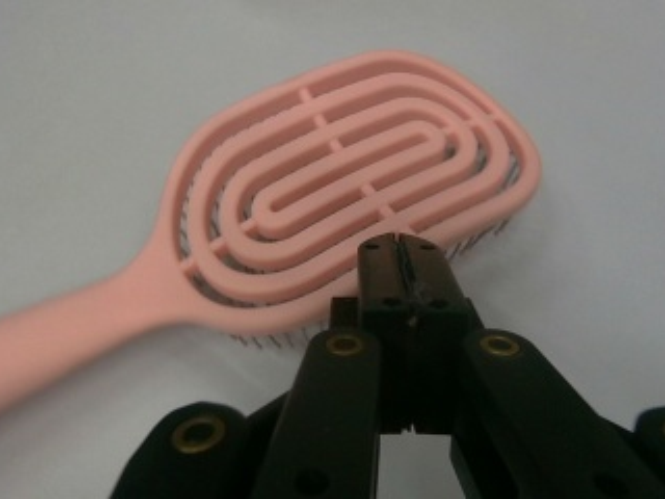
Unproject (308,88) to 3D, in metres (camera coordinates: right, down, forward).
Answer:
(-0.007, -0.050, 0.142)

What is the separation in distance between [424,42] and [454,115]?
0.257ft

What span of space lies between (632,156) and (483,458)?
153mm

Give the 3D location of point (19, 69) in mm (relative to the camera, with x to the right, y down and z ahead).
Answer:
(-135, -77, 198)

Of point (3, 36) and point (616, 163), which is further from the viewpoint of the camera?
point (3, 36)

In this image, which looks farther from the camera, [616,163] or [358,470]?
[616,163]

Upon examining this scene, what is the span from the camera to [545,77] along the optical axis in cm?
18.7

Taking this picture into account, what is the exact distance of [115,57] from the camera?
0.200 m

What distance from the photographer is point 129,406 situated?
0.136m

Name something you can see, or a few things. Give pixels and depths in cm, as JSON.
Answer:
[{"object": "pink brush", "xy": [327, 219], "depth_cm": 11.7}]

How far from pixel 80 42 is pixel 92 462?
0.578ft

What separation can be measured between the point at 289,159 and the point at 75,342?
8.1cm

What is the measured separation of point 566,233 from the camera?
0.155 m

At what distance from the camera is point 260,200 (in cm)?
12.0

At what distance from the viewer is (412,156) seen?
0.128 meters

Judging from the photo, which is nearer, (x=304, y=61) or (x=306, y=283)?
(x=306, y=283)

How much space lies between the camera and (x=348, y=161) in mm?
127

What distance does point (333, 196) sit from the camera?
0.121m
